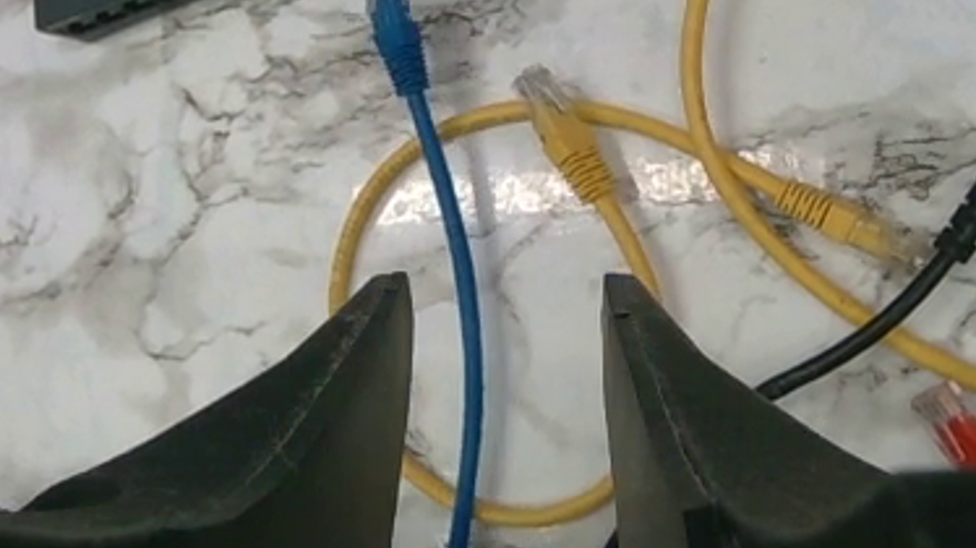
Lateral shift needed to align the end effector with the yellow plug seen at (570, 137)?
0.015 meters right

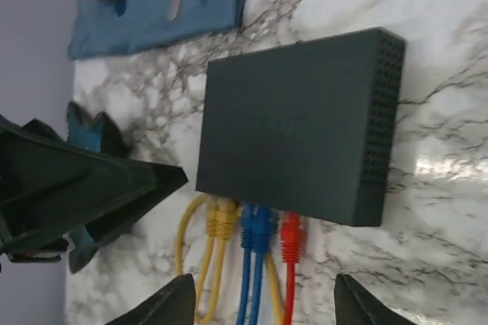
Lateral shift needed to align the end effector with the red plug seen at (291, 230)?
0.013 meters right

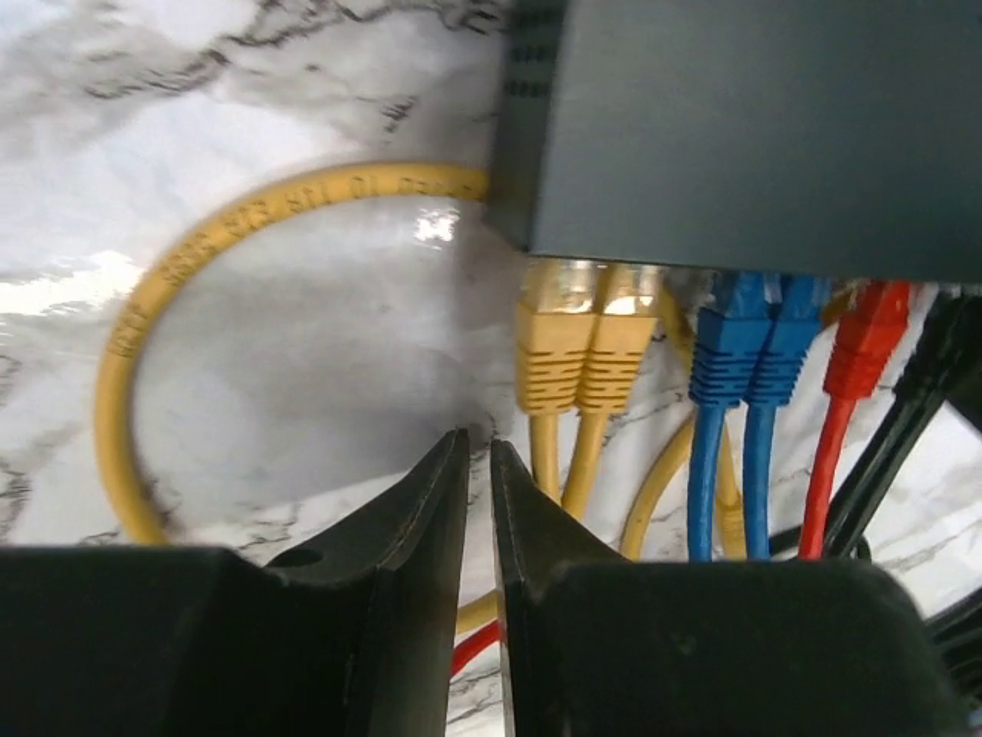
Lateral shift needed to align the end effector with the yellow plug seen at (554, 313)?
0.017 meters right

